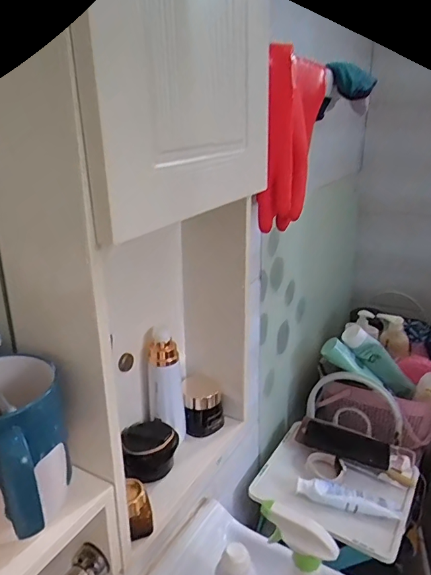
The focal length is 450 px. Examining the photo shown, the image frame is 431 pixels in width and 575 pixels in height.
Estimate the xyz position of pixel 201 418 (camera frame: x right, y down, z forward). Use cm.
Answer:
(-1.7, 16.0, 54.8)

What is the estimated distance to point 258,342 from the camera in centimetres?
83.8

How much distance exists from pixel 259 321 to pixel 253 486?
1.009 ft

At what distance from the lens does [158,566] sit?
622mm

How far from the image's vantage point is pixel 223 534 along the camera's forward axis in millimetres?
695

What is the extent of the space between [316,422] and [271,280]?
0.34 metres

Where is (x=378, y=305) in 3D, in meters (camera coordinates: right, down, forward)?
(0.521, 0.058, 1.437)

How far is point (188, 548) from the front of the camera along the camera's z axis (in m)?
0.66

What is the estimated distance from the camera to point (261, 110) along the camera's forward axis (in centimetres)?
43.8

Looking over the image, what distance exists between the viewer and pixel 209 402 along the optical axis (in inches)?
21.15

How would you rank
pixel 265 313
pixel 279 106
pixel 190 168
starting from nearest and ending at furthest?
pixel 190 168, pixel 279 106, pixel 265 313

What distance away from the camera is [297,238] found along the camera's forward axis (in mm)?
1439

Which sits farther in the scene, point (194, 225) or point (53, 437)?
point (194, 225)

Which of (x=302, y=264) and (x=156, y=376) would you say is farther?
(x=302, y=264)

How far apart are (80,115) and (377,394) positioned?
848 mm

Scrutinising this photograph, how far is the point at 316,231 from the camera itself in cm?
140.7

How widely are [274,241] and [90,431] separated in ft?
1.78

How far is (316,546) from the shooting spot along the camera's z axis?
47.4 centimetres

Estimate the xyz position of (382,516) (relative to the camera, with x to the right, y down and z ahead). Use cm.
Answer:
(28.5, 39.1, 76.7)

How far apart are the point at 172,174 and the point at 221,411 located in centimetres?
29.0

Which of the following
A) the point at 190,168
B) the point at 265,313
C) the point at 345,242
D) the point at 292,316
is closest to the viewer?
the point at 190,168

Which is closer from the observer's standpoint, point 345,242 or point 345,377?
point 345,377

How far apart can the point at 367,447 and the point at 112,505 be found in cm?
67.0
